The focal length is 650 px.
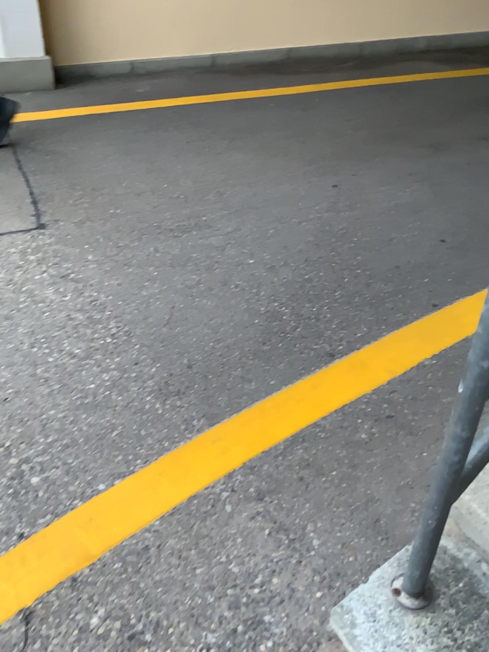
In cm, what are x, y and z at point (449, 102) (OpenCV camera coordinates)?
(140, -153, 447)

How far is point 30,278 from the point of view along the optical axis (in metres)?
2.45

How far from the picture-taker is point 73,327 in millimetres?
2190

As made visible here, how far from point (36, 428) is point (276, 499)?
0.70 metres

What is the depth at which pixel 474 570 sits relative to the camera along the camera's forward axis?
1342 mm

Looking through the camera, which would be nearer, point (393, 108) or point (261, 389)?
point (261, 389)

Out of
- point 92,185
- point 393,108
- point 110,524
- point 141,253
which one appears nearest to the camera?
point 110,524

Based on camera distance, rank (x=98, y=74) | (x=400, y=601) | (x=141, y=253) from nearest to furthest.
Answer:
(x=400, y=601) < (x=141, y=253) < (x=98, y=74)

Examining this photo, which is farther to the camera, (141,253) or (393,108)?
(393,108)

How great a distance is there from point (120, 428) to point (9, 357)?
51 cm

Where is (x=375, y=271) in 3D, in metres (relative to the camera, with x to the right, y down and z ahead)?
(0.50, -0.21, 2.51)

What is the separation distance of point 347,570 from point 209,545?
0.31m

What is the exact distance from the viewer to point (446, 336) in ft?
7.05

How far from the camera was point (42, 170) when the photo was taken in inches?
131

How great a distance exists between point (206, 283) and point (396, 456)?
3.33 feet

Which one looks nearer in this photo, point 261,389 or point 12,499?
point 12,499

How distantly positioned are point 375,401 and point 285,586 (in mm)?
666

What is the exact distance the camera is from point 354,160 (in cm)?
349

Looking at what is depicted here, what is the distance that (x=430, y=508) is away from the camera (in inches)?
45.7

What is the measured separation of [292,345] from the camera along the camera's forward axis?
2119 mm

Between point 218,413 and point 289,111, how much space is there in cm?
290

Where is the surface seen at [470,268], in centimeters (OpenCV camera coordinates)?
(88, -22, 255)

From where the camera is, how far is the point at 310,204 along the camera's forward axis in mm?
3022
